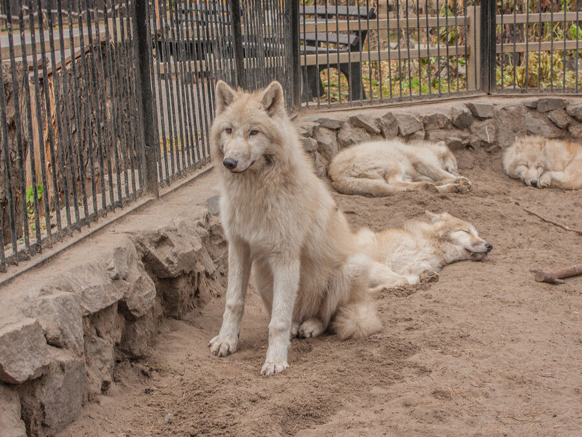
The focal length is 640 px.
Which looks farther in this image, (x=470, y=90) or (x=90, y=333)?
(x=470, y=90)

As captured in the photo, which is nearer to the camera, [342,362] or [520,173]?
[342,362]

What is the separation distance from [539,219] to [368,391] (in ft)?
16.3

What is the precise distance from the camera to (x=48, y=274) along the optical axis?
146 inches

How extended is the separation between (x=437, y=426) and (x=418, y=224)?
3.96 meters

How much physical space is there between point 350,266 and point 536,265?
94.9 inches

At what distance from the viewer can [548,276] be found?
18.9 ft

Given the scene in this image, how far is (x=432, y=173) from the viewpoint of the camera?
31.4 feet

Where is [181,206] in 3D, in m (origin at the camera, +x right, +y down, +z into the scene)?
(-0.96, -0.11, 5.64)

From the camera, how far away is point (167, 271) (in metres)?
4.80

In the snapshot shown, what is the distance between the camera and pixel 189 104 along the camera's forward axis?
22.5 ft

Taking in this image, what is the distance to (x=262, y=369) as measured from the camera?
13.9 ft

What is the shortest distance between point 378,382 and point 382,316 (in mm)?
1305

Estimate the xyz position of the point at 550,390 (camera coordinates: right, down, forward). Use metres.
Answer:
(1.52, 1.01, 3.76)

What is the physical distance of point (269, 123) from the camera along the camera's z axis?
4564 mm

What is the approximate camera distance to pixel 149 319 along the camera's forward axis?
4.59 metres

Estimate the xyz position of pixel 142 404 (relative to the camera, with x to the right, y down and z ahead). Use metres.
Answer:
(-0.87, 1.08, 3.77)

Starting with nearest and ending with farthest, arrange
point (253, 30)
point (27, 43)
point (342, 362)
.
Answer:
point (342, 362) → point (27, 43) → point (253, 30)

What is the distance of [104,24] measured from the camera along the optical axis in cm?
516

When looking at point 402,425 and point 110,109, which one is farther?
point 110,109

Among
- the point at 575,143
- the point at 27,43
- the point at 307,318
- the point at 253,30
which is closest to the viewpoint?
the point at 307,318

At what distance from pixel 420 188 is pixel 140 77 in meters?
4.60

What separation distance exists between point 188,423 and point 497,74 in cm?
1418
